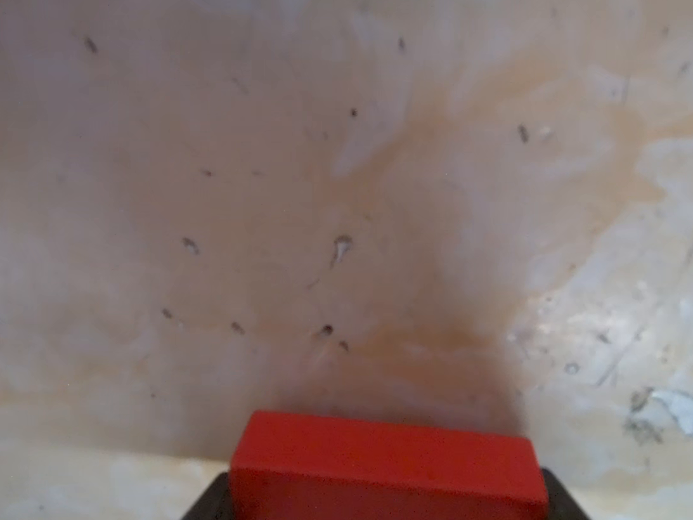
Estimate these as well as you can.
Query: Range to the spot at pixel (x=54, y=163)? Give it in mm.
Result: 89 mm
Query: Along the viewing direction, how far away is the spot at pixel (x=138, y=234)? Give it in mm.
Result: 92 mm
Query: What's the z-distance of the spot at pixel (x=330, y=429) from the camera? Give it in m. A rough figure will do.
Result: 0.09 m
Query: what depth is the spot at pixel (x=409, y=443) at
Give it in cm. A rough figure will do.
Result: 9 cm
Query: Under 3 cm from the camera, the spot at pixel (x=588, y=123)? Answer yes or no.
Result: no
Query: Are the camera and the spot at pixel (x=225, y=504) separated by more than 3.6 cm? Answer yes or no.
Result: yes
